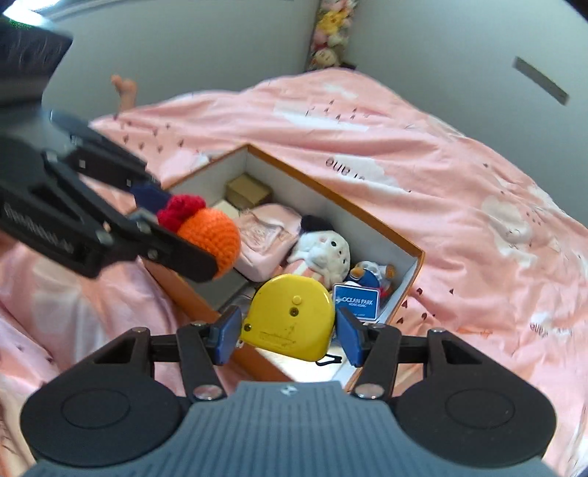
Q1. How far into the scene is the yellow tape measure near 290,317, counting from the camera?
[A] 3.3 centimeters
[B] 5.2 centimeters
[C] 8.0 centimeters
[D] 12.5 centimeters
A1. D

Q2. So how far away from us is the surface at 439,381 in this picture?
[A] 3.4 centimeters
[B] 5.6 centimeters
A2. B

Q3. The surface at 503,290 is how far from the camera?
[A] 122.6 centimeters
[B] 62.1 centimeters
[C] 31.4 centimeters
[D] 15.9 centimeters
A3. C

